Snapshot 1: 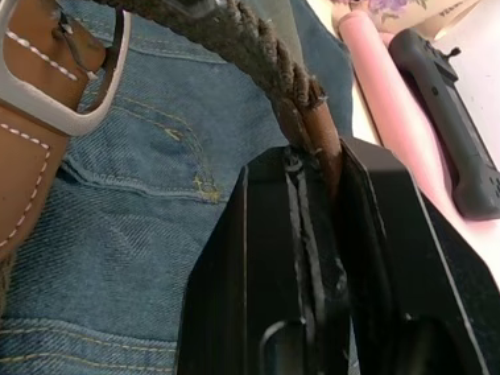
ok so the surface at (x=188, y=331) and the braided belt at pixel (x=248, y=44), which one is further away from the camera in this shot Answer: braided belt at pixel (x=248, y=44)
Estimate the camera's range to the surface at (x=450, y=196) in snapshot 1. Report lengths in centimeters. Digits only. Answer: 53.0
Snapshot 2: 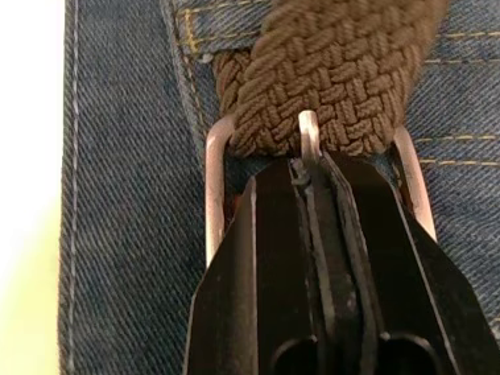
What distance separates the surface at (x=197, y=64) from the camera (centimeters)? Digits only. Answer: 11.1
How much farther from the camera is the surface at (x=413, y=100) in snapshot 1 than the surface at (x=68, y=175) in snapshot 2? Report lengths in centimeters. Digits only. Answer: 44.5
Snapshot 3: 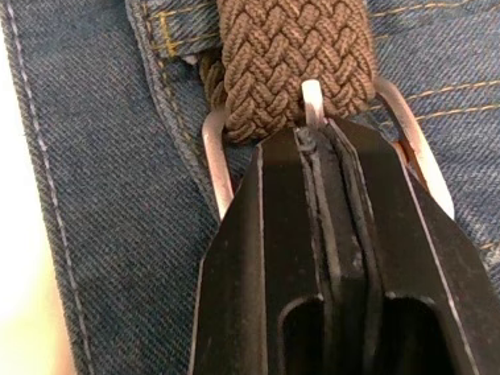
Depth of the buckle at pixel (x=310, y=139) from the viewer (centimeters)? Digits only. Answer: 8.8
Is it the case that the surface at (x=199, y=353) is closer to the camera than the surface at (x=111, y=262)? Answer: yes
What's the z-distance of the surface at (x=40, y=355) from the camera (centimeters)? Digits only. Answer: 11.2
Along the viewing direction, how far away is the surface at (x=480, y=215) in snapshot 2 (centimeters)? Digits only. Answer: 10.6
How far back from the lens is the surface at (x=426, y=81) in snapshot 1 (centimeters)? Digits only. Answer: 56.3
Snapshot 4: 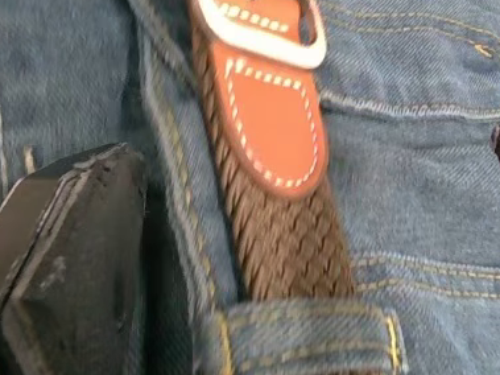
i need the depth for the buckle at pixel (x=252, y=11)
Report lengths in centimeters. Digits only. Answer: 12.8
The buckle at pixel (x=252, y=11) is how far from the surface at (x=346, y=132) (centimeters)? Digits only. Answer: 5.4
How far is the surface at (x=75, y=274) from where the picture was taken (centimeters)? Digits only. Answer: 6.8
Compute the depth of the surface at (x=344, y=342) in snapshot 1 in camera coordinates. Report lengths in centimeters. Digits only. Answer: 6.6
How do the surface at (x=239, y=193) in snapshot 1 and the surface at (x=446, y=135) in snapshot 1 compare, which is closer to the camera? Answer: surface at (x=239, y=193) in snapshot 1
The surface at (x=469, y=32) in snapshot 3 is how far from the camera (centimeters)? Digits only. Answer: 12.8
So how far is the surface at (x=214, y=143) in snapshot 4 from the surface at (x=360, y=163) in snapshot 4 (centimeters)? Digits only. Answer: 6.3
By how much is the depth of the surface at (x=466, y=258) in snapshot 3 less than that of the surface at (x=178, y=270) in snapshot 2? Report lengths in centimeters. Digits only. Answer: 4.3
